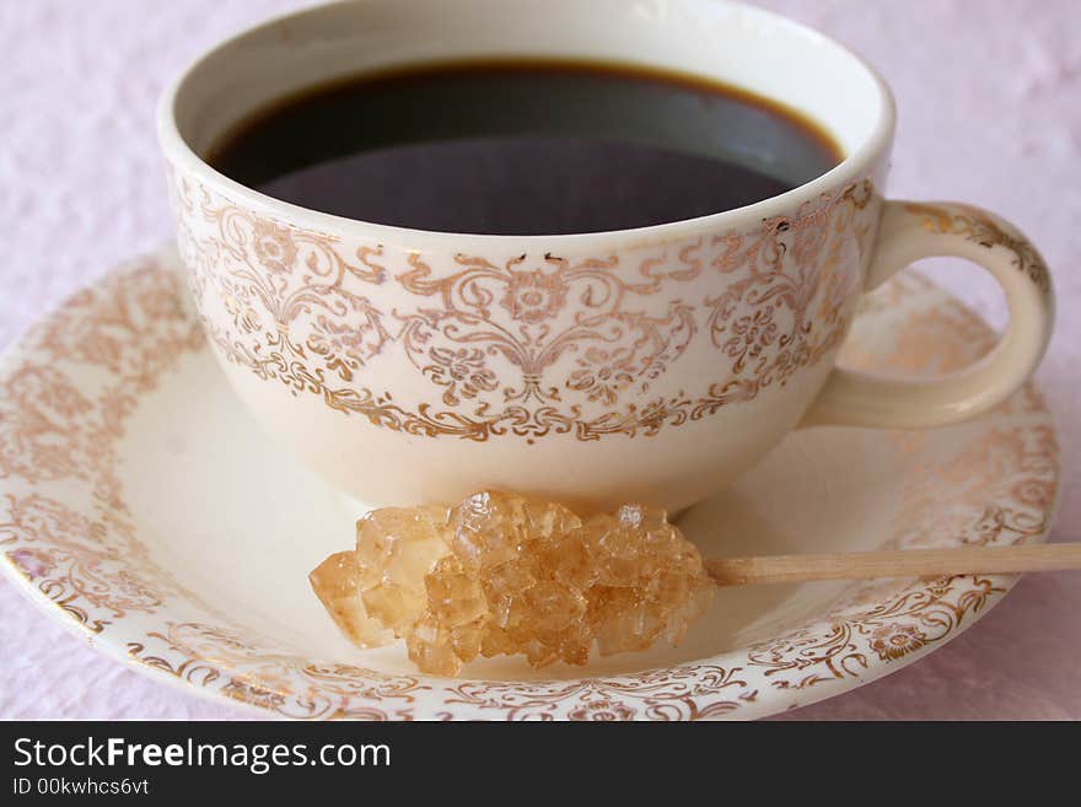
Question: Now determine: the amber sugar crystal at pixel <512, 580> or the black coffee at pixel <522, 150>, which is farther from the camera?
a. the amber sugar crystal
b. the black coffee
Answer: b. the black coffee

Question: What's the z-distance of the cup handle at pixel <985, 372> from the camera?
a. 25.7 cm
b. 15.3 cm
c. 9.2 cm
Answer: a. 25.7 cm

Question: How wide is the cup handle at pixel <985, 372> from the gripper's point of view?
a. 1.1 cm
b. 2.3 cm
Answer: b. 2.3 cm

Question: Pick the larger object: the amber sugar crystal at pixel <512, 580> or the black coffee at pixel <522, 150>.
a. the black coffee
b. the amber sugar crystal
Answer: a. the black coffee

